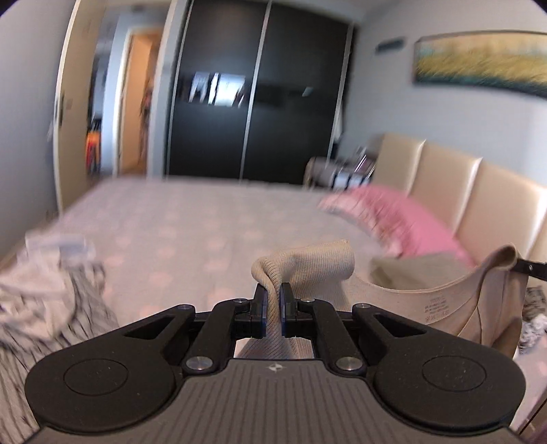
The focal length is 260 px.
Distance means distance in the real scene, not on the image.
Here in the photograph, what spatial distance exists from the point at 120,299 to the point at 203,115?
6.294ft

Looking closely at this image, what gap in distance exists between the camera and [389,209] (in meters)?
1.14

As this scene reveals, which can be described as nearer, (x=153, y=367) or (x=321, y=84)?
(x=153, y=367)

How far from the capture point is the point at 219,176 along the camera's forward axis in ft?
7.58

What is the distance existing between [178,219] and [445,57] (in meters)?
1.89

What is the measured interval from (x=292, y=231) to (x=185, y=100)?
64.88 inches

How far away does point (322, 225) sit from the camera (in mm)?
1211

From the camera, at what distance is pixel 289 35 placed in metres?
1.87

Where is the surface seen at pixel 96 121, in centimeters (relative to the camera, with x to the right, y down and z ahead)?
(-242.1, -147.0, 262.8)

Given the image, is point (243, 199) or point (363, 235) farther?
point (243, 199)

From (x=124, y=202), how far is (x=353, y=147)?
1983 mm

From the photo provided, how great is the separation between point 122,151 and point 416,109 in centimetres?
318.1

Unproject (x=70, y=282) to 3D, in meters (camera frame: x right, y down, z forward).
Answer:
(-0.465, 0.120, 0.438)

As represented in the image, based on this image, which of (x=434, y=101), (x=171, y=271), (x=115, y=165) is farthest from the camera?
(x=115, y=165)

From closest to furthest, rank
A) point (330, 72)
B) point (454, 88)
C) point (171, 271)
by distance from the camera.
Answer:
1. point (171, 271)
2. point (454, 88)
3. point (330, 72)

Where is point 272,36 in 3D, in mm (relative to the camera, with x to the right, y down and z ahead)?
(-27, -1743, 1844)

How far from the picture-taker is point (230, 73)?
1.93 meters

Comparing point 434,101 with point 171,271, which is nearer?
point 171,271

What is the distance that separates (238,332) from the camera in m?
0.10

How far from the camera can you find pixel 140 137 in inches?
114.51

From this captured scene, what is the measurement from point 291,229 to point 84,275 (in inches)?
32.57

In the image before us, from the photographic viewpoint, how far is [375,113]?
193.3 cm

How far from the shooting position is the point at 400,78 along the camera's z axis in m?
1.59
